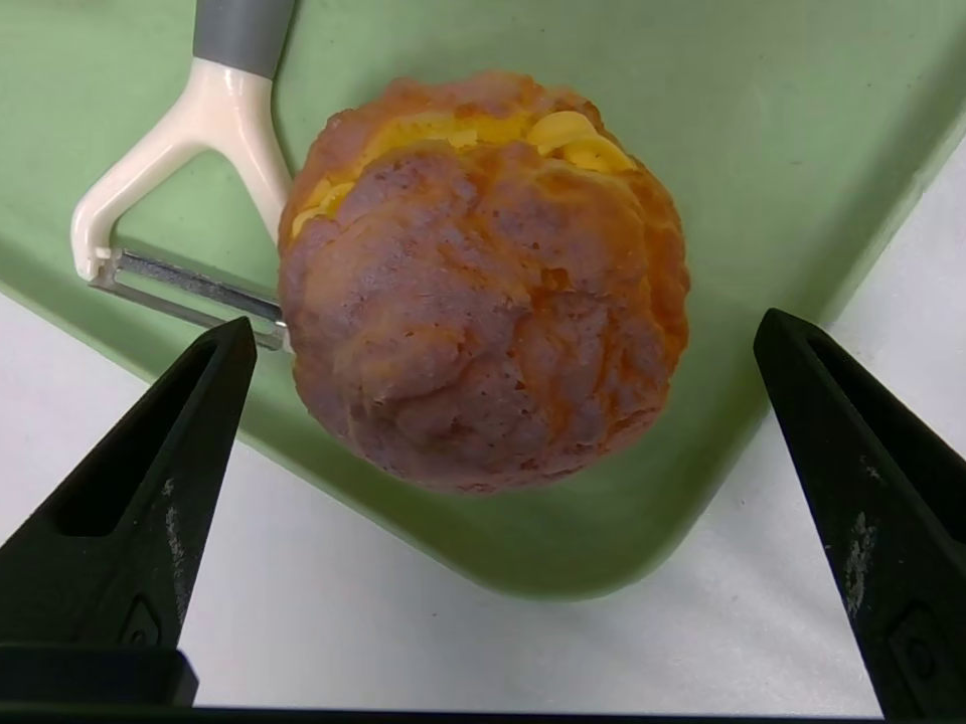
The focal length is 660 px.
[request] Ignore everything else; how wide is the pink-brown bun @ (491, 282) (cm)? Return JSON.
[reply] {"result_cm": 6.8}
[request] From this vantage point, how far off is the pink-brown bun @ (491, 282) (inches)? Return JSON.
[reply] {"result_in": 3.7}
